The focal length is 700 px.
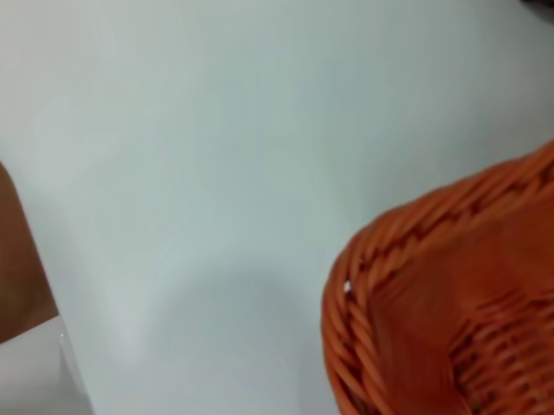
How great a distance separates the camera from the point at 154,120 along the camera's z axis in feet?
1.085

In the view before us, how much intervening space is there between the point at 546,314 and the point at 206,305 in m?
0.139

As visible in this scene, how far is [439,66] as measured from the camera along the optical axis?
0.995ft

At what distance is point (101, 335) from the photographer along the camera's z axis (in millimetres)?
317

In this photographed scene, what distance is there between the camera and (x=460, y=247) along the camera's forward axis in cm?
22.0

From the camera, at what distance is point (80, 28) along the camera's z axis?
0.349m

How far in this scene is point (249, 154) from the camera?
0.317 meters

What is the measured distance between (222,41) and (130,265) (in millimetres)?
112

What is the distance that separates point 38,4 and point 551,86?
24.7cm

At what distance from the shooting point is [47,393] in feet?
2.547

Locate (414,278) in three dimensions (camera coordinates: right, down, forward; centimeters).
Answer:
(4.3, 2.2, 21.8)

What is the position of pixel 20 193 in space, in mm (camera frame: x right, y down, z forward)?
(-121, -7, 340)

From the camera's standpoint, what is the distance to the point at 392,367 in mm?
210

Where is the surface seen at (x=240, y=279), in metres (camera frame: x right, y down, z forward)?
(-0.016, 0.031, 0.307)

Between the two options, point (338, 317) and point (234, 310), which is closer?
point (338, 317)

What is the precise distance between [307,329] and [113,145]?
126mm

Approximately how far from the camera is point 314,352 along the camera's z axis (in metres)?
0.293

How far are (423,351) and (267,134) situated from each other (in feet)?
0.402

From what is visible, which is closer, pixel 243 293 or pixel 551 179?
pixel 551 179

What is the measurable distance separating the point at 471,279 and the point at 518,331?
0.119 feet
